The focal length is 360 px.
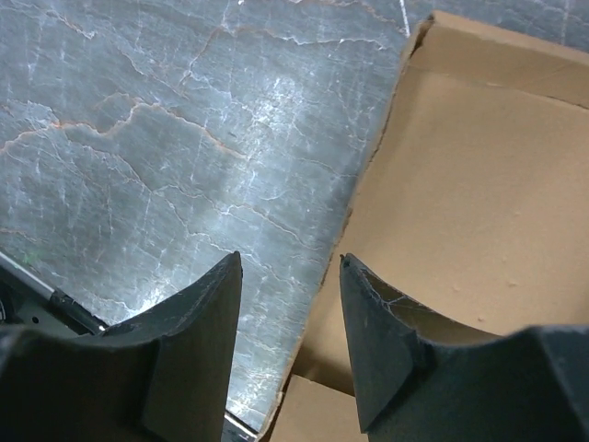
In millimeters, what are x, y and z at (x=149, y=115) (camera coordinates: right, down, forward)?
(-95, -70, 235)

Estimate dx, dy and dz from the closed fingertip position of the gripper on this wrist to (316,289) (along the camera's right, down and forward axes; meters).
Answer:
(0.017, 0.030, 0.100)

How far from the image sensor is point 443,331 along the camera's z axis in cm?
7.2

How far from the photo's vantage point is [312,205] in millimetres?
234

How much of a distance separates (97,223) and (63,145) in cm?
6.0

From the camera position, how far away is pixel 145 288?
0.898 ft

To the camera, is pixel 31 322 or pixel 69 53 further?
pixel 31 322

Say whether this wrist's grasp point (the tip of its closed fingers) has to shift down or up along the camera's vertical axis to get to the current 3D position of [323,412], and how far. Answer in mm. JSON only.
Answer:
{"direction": "down", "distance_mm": 104}

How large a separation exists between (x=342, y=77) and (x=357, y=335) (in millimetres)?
155

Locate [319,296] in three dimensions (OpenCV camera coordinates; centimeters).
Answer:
(1.8, 5.1, 25.0)

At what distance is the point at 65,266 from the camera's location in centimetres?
28.1

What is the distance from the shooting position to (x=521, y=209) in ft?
0.697

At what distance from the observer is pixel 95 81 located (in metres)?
0.235

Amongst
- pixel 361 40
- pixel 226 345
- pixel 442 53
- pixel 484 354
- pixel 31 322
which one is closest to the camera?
pixel 484 354

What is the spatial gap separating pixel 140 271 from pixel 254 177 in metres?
0.117

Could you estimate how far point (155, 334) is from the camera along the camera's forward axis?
0.070 metres

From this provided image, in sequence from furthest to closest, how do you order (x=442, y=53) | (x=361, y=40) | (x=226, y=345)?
(x=361, y=40) → (x=442, y=53) → (x=226, y=345)

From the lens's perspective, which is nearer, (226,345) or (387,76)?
(226,345)

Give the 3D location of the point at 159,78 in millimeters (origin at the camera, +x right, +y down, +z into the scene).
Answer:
(-86, -91, 227)

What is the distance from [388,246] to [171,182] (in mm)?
152

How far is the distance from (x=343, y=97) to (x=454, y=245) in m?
0.114

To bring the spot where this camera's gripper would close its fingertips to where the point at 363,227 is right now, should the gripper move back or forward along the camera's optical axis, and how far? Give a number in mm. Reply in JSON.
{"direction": "forward", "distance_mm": 82}

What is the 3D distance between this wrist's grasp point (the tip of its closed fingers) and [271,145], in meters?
0.102

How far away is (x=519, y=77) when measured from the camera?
0.173 m

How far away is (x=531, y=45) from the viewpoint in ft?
0.445

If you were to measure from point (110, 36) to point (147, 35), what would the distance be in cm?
2.5

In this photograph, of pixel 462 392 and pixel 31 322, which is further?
pixel 31 322
